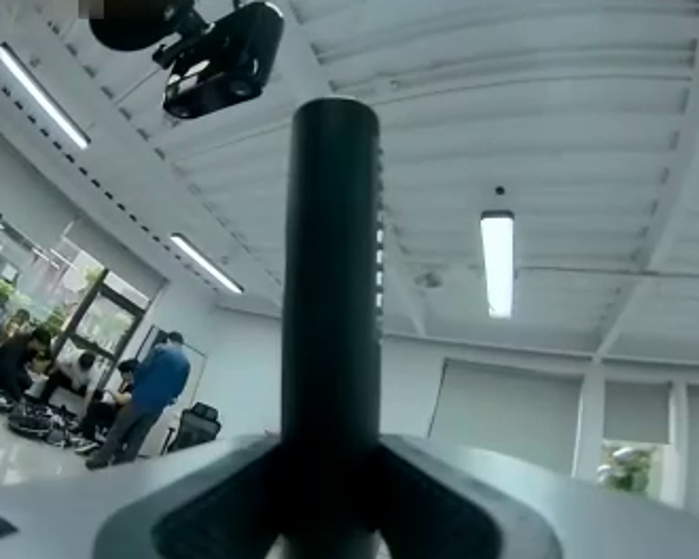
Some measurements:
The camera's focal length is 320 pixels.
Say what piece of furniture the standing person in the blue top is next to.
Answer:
The person in the blue top is next to a black office chair.
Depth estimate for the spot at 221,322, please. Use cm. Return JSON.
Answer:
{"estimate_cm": 515}
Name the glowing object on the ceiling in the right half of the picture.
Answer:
A ceiling light
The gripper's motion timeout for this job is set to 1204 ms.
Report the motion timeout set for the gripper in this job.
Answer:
The gripper's motion timeout is 1204 ms.
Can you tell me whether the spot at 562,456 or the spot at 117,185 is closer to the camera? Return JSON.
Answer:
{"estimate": "spot at 562,456"}
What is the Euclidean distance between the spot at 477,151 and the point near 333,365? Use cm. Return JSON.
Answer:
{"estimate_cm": 190}
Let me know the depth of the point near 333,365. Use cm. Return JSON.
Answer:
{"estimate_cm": 11}
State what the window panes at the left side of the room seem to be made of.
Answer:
Glass
